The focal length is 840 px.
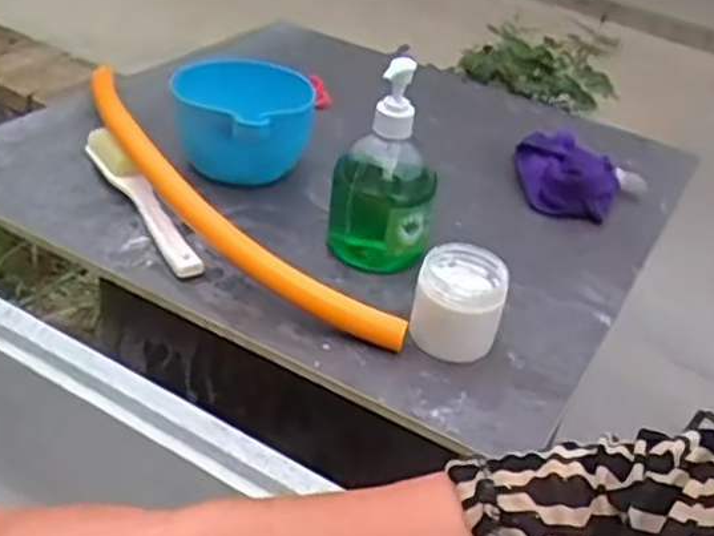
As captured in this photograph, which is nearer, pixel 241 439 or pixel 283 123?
pixel 241 439

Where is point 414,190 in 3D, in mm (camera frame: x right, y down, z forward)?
(48, -64, 701)

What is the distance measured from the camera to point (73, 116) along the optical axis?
0.890m

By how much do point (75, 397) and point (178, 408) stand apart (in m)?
0.082

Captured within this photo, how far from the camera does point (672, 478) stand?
0.316 metres

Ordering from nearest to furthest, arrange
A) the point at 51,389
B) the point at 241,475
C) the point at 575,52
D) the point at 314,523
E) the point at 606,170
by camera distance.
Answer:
the point at 314,523 → the point at 241,475 → the point at 51,389 → the point at 606,170 → the point at 575,52

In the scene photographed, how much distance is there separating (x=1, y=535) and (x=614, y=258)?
623 mm

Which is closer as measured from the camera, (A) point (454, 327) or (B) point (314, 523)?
(B) point (314, 523)

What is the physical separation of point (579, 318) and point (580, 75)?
1120 millimetres

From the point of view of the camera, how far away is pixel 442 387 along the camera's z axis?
59.7 cm

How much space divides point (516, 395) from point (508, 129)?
0.530 metres

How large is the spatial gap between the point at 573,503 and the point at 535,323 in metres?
0.360

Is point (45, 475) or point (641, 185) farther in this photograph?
point (641, 185)

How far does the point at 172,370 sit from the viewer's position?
2.437 ft

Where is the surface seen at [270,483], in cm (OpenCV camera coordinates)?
(-5.9, 14.6, 56.9)

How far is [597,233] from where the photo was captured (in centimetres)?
82.9

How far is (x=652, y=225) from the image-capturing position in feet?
2.943

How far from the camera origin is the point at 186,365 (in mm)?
731

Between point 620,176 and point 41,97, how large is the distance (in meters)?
1.501

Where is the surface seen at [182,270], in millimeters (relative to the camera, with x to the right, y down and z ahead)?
(-137, 2, 660)

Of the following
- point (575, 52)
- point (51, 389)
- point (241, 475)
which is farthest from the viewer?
point (575, 52)

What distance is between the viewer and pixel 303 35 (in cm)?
121.7

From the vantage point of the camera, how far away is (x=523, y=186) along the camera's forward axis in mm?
875
